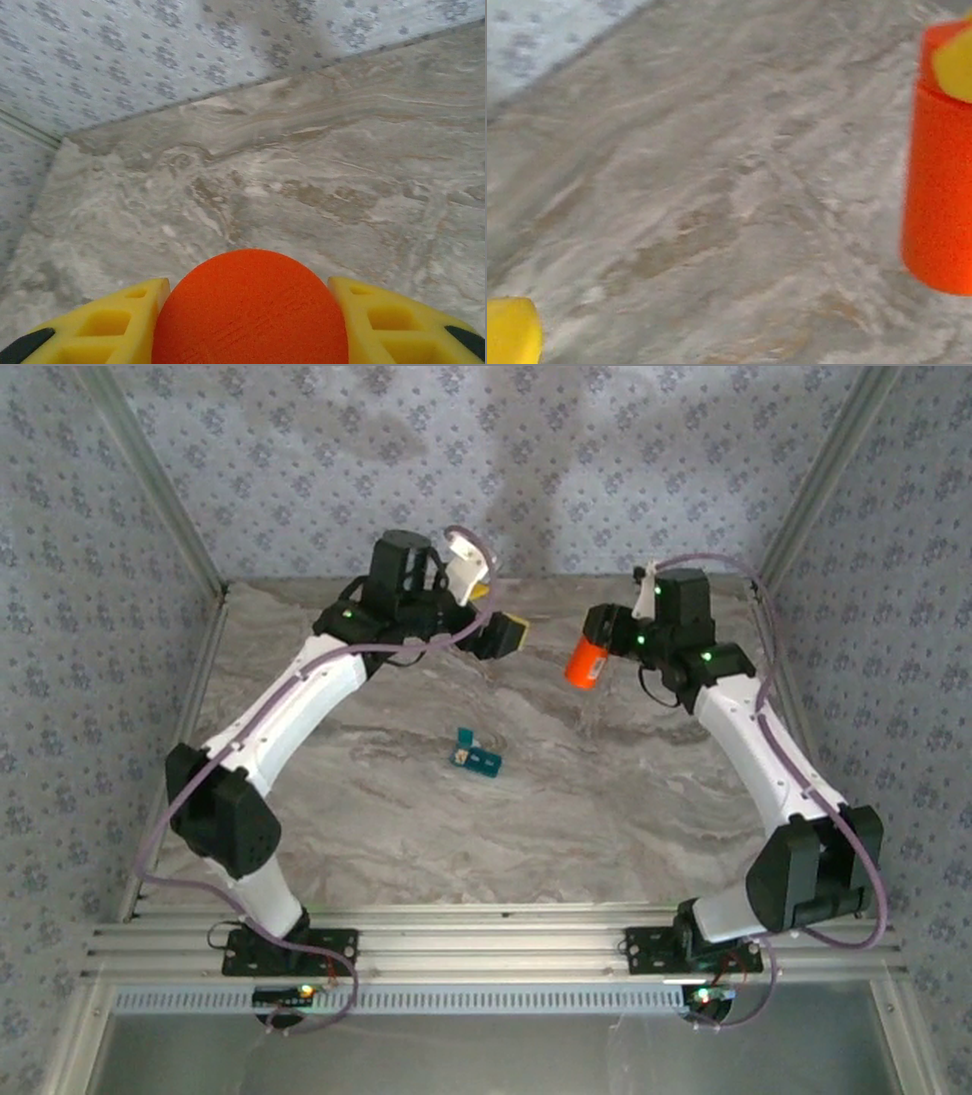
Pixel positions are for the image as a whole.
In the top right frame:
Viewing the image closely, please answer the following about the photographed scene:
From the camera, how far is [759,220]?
0.46 m

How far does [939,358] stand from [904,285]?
5.9 centimetres

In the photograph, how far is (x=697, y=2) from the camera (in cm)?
61.4

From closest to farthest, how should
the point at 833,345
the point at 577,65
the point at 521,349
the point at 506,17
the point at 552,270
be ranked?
the point at 521,349
the point at 833,345
the point at 552,270
the point at 506,17
the point at 577,65

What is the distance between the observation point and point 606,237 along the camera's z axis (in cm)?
45.4

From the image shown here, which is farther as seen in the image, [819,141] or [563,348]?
[819,141]

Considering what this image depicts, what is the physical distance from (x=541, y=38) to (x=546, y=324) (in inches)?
10.49

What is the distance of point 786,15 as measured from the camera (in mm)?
603

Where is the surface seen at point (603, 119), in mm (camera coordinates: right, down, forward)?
(-116, -60, 520)

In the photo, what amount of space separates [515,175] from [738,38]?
0.26 meters

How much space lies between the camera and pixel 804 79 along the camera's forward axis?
1.797 ft

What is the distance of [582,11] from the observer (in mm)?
549

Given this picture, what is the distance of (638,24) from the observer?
1.947 feet

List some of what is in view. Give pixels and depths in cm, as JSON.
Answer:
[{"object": "bottle", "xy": [968, 195], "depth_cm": 20.2}]

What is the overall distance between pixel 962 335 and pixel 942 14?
0.39 metres

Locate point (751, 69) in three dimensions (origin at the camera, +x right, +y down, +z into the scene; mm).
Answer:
(22, -117, 555)

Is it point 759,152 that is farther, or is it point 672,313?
point 759,152

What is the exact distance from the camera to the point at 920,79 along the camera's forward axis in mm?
201
